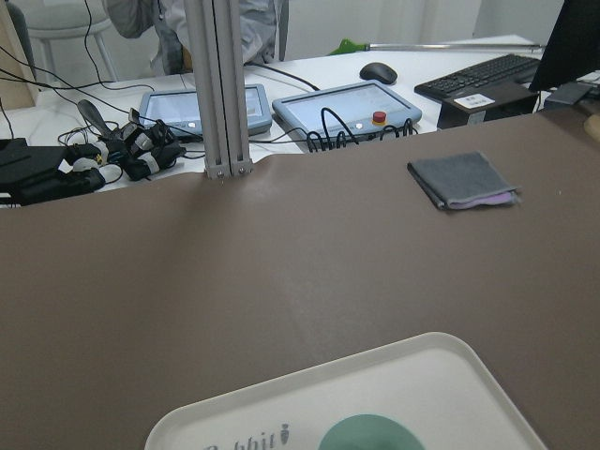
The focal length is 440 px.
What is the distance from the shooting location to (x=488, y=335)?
44.8cm

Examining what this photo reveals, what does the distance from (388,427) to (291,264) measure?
216 millimetres

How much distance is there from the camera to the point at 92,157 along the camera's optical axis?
0.76m

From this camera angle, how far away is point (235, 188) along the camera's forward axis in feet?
2.09

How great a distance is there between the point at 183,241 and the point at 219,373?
7.80 inches

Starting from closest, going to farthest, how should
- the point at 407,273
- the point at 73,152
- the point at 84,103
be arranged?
the point at 407,273 < the point at 73,152 < the point at 84,103

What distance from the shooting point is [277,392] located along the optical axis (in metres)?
0.40

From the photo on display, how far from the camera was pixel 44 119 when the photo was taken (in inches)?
40.74

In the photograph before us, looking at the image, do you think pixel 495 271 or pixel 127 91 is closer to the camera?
pixel 495 271

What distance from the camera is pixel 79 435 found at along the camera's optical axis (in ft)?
1.21

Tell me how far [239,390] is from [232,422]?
2.6cm

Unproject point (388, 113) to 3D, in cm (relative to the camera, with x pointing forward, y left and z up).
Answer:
(98.0, -19.8, 25.6)

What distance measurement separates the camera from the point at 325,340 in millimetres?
441

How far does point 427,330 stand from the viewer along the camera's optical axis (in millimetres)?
452

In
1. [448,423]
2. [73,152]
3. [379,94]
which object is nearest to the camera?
[448,423]

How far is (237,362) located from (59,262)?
0.26 meters

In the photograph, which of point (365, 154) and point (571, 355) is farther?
point (365, 154)

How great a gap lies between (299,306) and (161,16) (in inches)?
44.41

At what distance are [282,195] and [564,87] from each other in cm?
72.2

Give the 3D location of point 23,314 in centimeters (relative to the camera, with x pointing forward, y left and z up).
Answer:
(46.3, 29.5, -9.3)

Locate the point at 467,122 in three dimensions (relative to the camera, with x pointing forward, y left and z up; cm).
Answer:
(94.0, -36.0, 22.7)

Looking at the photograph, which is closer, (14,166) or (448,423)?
(448,423)

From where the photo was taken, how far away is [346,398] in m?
0.39
